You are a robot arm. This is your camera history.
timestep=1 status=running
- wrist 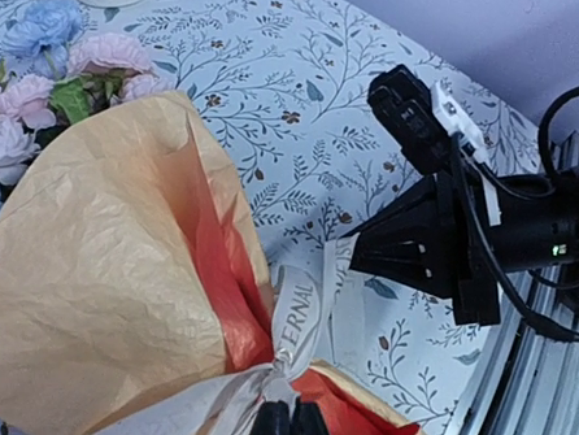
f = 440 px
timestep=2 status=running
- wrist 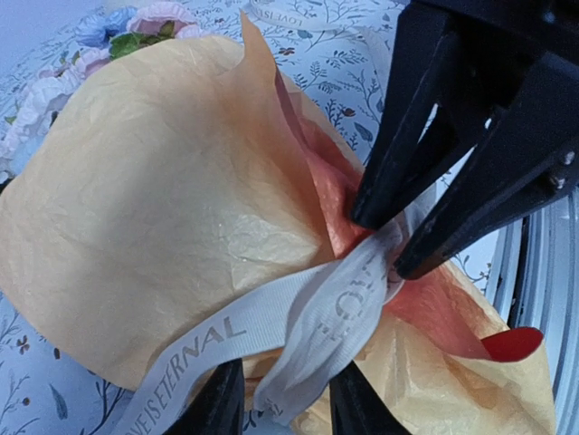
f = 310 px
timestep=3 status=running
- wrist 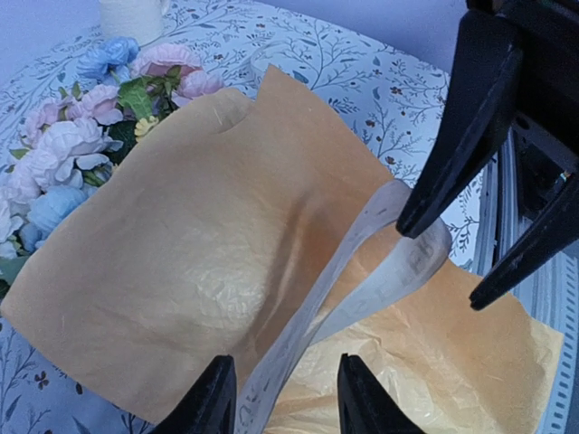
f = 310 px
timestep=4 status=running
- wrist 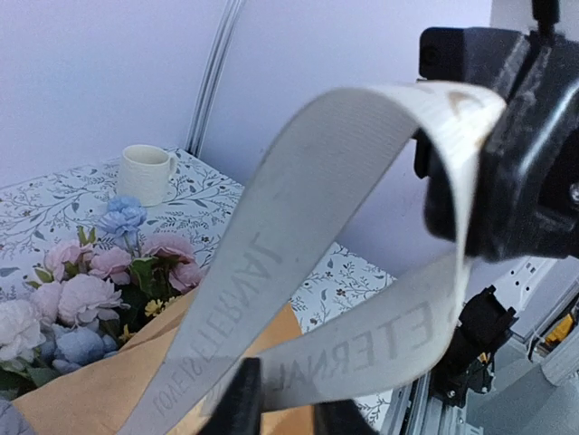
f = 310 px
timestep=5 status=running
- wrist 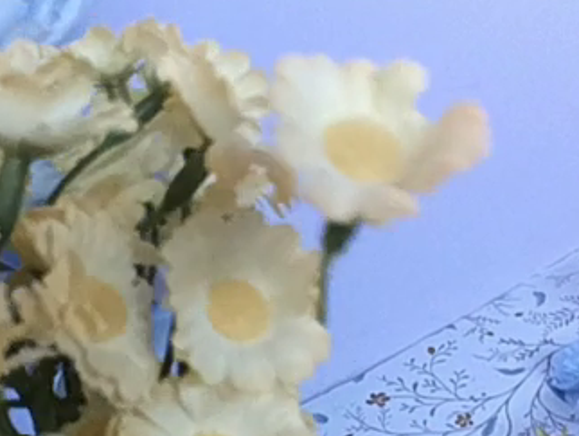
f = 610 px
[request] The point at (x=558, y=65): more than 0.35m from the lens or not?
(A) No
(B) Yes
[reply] B
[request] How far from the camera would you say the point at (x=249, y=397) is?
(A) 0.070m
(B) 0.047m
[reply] A
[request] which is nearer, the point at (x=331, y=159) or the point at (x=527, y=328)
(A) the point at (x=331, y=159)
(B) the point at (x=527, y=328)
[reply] A
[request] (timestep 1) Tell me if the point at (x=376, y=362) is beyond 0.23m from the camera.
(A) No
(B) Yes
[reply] B
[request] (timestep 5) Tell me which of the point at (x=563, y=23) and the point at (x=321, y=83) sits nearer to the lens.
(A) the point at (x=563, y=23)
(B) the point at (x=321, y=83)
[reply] B
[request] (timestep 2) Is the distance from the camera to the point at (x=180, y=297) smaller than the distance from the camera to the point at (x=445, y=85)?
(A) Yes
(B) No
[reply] B
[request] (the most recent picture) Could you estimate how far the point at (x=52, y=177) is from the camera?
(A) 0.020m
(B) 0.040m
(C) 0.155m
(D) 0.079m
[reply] D
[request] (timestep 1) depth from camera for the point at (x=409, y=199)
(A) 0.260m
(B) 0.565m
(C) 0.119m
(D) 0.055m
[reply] A
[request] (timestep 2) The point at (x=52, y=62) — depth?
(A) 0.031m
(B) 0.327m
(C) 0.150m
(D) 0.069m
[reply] B
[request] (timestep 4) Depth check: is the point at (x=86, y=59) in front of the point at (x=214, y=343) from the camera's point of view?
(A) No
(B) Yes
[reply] A
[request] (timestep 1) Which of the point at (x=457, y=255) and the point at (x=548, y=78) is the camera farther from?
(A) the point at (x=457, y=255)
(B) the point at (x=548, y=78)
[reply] B
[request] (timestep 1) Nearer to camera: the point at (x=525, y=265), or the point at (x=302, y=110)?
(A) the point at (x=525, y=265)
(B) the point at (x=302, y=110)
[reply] A
